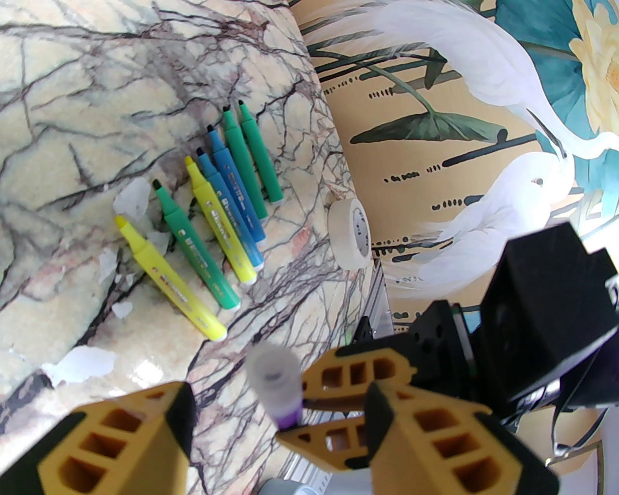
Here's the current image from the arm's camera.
Horizontal direction the teal pen at pixel (192, 246) must be moved in the image to align with the gripper: right.
Looking at the image, the tape roll at pixel (346, 220) is positioned relative to the pen cap at pixel (272, 367) in this vertical direction: up.
The horizontal direction the tape roll at pixel (346, 220) must move in the image to reach the dark green pen at pixel (237, 147) is left.
Toward the pen cap at pixel (272, 367), the teal pen at pixel (192, 246) must move in the image in this vertical direction: down.
Pushing the pen cap at pixel (272, 367) to the dark green pen at pixel (237, 147) moves it, in depth from the camera, farther
the depth move for the tape roll at pixel (346, 220) to reach the dark green pen at pixel (237, 147), relative to the camera, is closer
